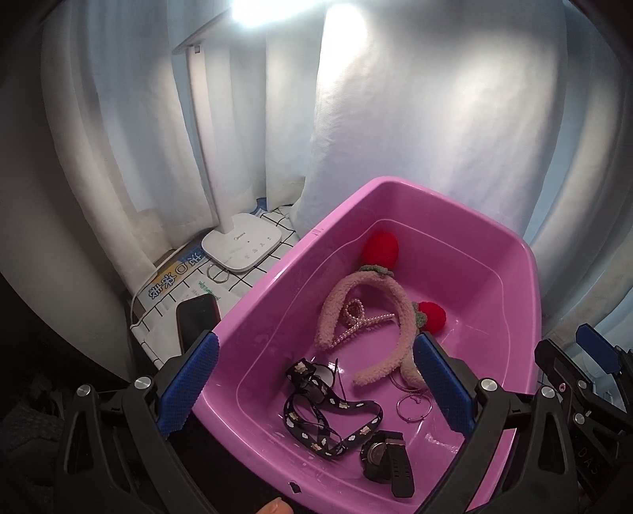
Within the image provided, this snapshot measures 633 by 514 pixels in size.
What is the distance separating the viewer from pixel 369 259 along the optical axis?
13.67 inches

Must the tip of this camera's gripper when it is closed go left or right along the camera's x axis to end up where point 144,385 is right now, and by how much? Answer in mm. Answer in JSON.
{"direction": "left", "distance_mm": 58}

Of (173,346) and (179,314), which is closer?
(173,346)

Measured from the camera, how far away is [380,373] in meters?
0.287

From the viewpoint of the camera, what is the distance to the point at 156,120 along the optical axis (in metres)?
0.269

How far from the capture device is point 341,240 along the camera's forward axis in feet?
0.905

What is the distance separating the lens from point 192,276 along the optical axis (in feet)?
1.421

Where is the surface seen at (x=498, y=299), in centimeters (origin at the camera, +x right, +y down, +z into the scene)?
(25.5, 5.0, 26.7)

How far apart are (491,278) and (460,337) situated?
11.3 cm

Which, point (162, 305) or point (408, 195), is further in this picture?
point (162, 305)

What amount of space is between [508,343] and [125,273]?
582 mm

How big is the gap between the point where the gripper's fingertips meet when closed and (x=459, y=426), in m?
0.090

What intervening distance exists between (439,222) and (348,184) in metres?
0.145

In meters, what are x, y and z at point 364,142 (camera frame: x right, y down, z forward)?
(0.067, -0.168, 0.302)

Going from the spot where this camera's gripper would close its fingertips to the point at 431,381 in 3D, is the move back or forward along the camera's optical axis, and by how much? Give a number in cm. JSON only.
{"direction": "back", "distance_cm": 4.5}

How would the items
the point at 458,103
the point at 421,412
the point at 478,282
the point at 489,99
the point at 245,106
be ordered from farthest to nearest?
the point at 245,106, the point at 478,282, the point at 421,412, the point at 458,103, the point at 489,99

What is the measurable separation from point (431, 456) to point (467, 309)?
0.795 ft

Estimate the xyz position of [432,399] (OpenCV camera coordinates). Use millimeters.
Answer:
(169, 197, 284)

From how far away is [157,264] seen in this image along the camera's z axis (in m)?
0.449

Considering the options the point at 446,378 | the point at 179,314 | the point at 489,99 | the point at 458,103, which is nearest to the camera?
the point at 446,378

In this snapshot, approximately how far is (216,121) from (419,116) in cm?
33.2

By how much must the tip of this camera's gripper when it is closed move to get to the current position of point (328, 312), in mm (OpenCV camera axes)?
(16, 26, 164)

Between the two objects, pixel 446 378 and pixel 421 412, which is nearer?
pixel 446 378

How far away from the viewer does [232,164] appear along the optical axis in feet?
1.450

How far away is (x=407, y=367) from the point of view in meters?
0.288

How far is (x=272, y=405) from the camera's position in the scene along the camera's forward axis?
0.910ft

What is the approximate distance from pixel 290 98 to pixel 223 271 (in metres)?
0.345
